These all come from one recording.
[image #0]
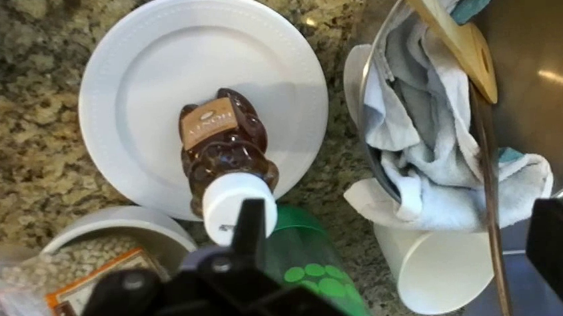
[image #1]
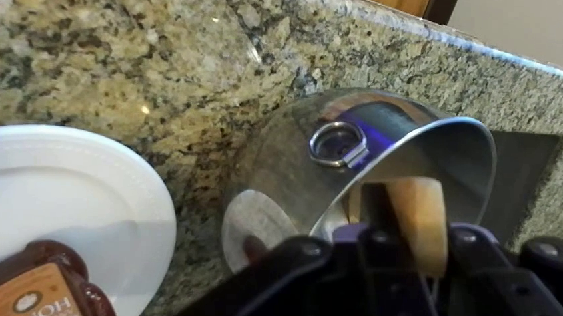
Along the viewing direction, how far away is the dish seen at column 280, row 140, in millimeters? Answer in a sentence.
The image puts the dish seen at column 280, row 140 at a depth of 312 mm.
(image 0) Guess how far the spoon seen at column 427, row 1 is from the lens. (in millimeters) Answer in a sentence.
Judging by eye, the spoon seen at column 427, row 1 is 234 mm from the camera.
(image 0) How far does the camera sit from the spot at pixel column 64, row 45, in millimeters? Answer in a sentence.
The spot at pixel column 64, row 45 sits 356 mm from the camera.
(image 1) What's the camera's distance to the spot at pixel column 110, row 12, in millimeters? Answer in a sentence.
The estimated depth of the spot at pixel column 110, row 12 from the camera is 261 mm.
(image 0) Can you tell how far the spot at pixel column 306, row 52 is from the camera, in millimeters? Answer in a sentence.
The image puts the spot at pixel column 306, row 52 at a depth of 384 mm.
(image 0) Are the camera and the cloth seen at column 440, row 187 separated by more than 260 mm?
yes
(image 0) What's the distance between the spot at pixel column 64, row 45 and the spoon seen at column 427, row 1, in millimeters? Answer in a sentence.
The distance from the spot at pixel column 64, row 45 to the spoon seen at column 427, row 1 is 255 mm.
